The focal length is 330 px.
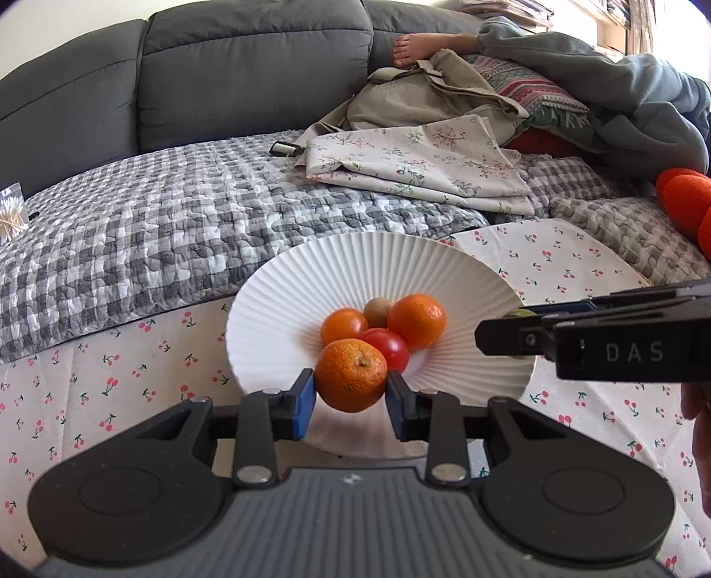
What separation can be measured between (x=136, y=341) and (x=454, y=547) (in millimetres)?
293

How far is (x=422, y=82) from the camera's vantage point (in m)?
0.582

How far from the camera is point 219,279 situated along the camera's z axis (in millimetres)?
289

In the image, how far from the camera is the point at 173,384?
219 mm

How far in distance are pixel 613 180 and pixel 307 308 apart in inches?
28.10

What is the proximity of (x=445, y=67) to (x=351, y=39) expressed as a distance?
262 millimetres

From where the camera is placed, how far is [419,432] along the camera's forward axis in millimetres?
98

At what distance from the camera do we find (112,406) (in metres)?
0.198

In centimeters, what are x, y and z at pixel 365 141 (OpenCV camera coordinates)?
(2.4, -25.7, 49.7)

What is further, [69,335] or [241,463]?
[69,335]

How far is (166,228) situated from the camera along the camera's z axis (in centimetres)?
29.2

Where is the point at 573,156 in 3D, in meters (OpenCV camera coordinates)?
(0.466, -0.297, 0.530)

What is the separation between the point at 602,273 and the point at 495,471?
0.377 m

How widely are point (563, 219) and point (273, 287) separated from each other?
1.334ft

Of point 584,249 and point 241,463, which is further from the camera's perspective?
point 584,249

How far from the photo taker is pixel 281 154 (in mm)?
502

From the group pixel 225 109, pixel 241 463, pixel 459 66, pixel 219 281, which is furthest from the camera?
pixel 225 109

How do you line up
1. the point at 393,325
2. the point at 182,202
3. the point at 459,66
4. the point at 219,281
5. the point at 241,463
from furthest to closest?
the point at 459,66
the point at 182,202
the point at 219,281
the point at 393,325
the point at 241,463

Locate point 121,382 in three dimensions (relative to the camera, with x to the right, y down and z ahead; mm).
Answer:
(-188, 68, 217)

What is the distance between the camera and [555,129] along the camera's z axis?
1.692ft

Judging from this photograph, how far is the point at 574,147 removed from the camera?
0.545m

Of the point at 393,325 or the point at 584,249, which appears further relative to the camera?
the point at 584,249

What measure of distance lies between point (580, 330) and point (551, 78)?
72.0cm
